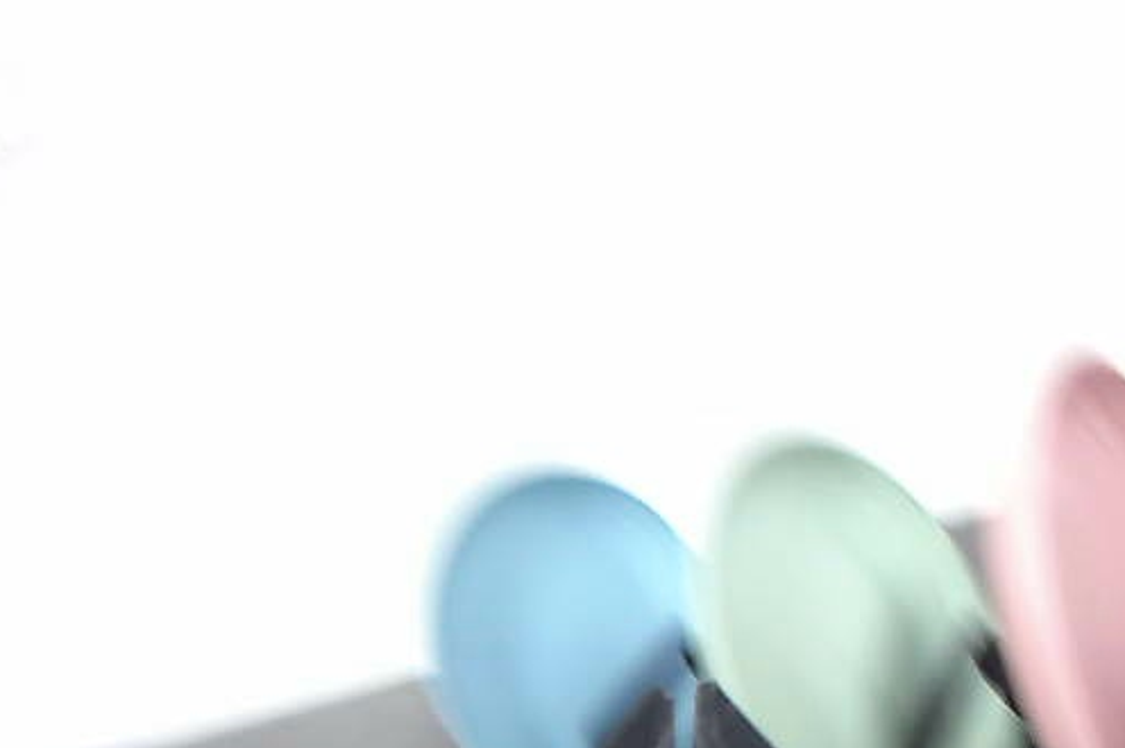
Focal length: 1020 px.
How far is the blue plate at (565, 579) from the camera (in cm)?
60.0
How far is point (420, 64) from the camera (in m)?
0.69
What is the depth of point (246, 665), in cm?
87.7
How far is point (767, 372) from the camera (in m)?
0.72
